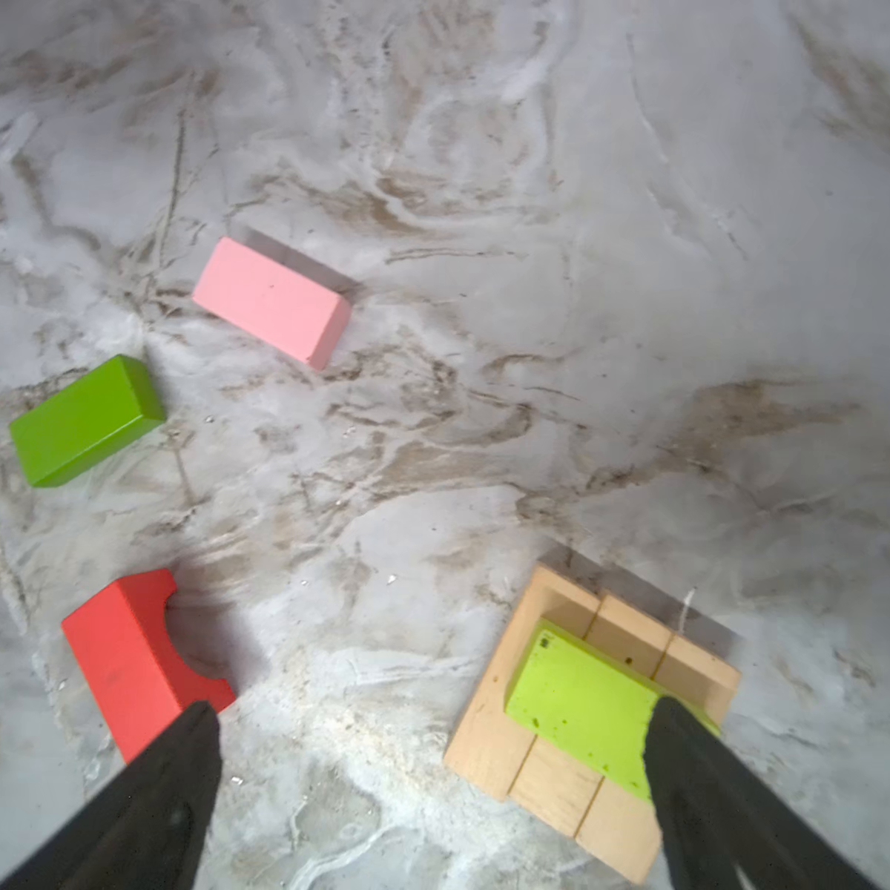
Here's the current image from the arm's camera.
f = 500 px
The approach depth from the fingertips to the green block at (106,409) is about 13.3 cm.
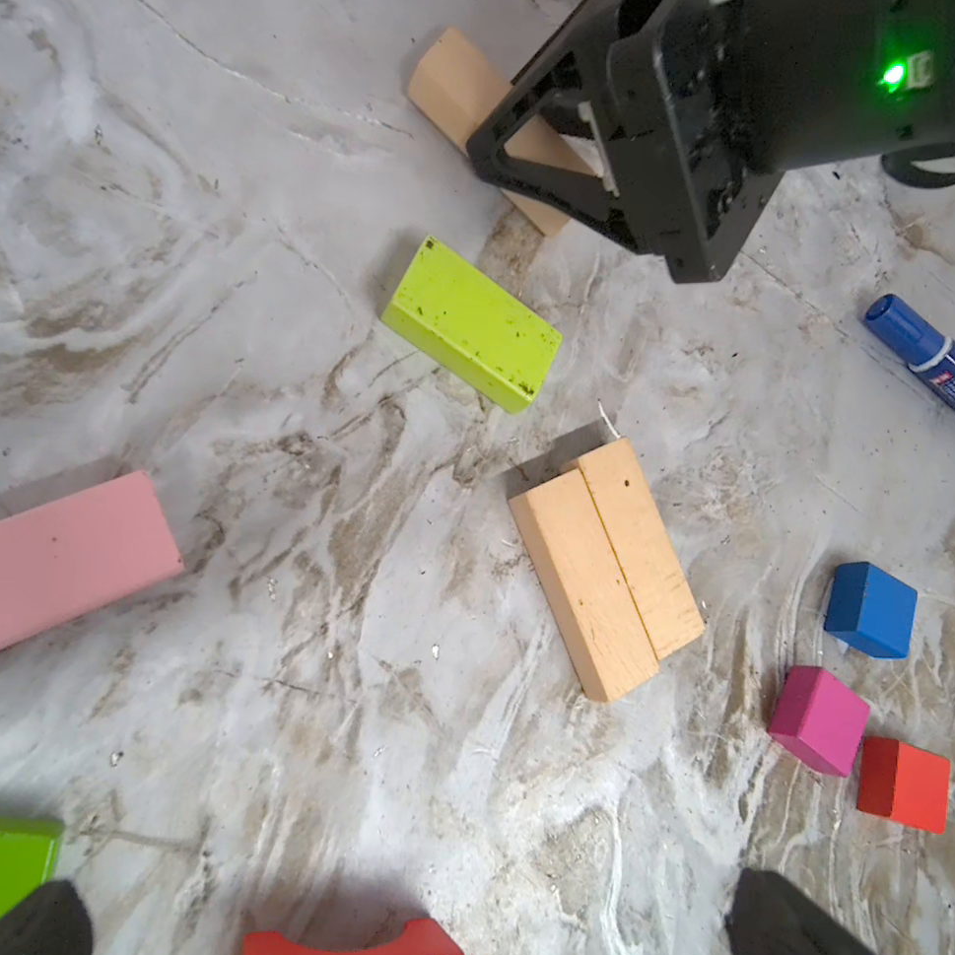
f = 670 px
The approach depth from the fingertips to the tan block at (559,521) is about 15.2 cm.
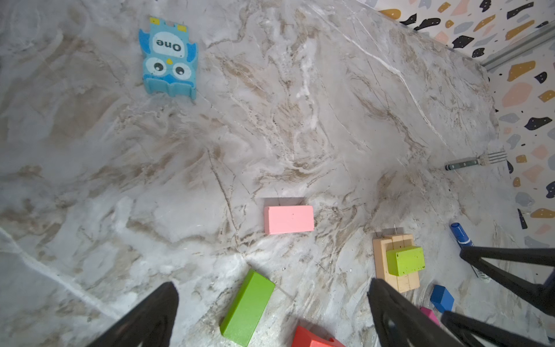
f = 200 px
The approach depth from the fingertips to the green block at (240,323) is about 5.3 cm.
